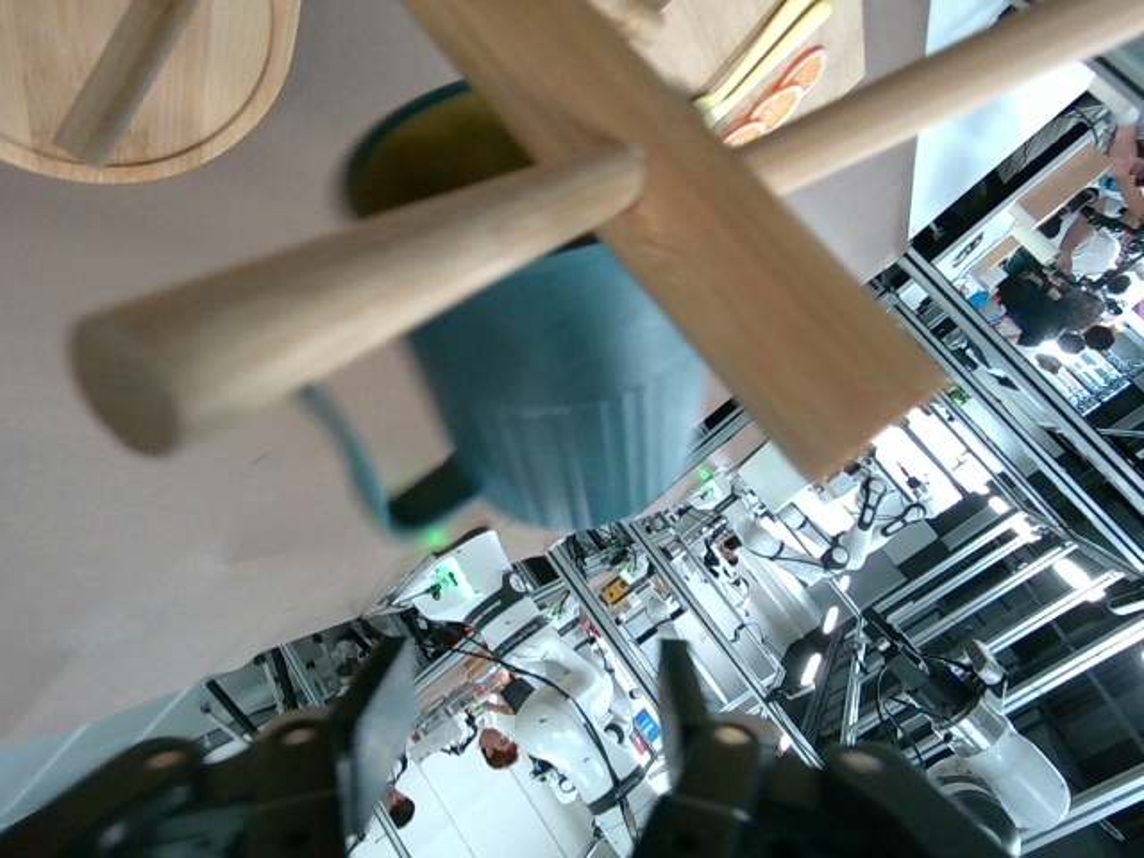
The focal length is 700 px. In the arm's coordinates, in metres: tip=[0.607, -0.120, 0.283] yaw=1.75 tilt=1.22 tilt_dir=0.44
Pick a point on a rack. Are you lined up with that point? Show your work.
Rack: pixel (715, 235)
Where the gripper would land if it went straight down: above the picture
Error right in the picture: about 0.062 m
Error up in the picture: about 0.094 m (measured parallel to the ground, though from here the point appears below the landing spot)
Picture right, in the arm's axes = (cos(yaw), sin(yaw)) = (cos(1.75), sin(1.75)) = (-0.178, 0.984)
Picture up, in the arm's axes = (-sin(yaw), cos(yaw)) = (-0.984, -0.178)
Move = error right * picture right + error up * picture up = 0.062 * (-0.178, 0.984) + 0.094 * (-0.984, -0.178) = (-0.104, 0.044) m
Target = tip + move = (0.607, -0.120) + (-0.104, 0.044) = (0.503, -0.076) m
Length of the move = sqrt((-0.104)^2 + 0.044^2) = 0.113 m
Lined up (within 0.02 m)? 0.113 >= 0.02, so no
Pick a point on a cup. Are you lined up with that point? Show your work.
Cup: pixel (556, 420)
Where the gripper would land if it went straight down: above the picture
Error right in the picture: about 0.039 m
Error up in the picture: about 0.037 m (measured parallel to the ground, though from here the point appears below the landing spot)
Picture right, in the arm's axes = (cos(yaw), sin(yaw)) = (cos(1.75), sin(1.75)) = (-0.178, 0.984)
Picture up, in the arm's axes = (-sin(yaw), cos(yaw)) = (-0.984, -0.178)
Move = error right * picture right + error up * picture up = 0.039 * (-0.178, 0.984) + 0.037 * (-0.984, -0.178) = (-0.043, 0.032) m
Target = tip + move = (0.607, -0.120) + (-0.043, 0.032) = (0.564, -0.088) m
Length of the move = sqrt((-0.043)^2 + 0.032^2) = 0.054 m
Lined up (within 0.02 m)? 0.054 >= 0.02, so no
